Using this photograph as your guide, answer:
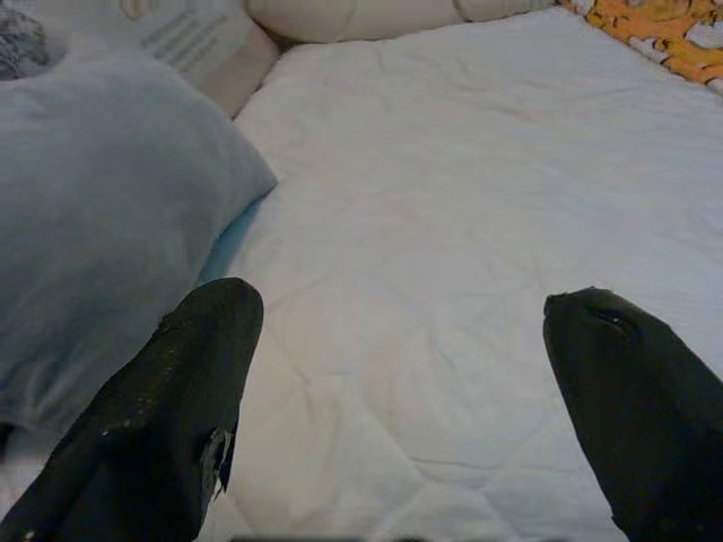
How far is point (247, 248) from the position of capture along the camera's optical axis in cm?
52.5

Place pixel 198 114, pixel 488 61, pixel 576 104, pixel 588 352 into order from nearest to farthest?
pixel 588 352
pixel 198 114
pixel 576 104
pixel 488 61

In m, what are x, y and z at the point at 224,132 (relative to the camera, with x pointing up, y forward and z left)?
(0.161, 0.521, 0.157)

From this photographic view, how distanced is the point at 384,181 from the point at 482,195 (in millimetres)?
128

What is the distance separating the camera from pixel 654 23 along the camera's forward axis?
0.888m

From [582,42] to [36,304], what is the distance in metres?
0.984

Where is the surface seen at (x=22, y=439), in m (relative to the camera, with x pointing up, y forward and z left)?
(-0.131, 0.376, 0.275)

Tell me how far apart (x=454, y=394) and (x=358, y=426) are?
76 millimetres

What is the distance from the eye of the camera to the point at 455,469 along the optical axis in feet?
1.064

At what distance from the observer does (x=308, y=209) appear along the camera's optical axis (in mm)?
570

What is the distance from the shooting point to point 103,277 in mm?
334

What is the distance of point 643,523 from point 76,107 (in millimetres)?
447

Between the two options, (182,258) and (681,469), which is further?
(182,258)

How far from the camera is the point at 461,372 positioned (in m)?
0.362

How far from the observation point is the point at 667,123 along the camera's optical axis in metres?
0.615

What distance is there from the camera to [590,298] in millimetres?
87

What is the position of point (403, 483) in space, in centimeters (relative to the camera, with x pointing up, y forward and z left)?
(-14.6, 32.7, -2.8)

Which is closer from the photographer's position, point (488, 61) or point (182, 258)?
point (182, 258)

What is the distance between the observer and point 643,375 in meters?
0.069

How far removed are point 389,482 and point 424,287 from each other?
177 mm

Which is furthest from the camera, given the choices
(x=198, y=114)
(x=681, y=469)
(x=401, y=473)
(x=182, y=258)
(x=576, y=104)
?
(x=576, y=104)

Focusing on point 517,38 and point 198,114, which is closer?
point 198,114

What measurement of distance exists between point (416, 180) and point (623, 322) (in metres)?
0.527
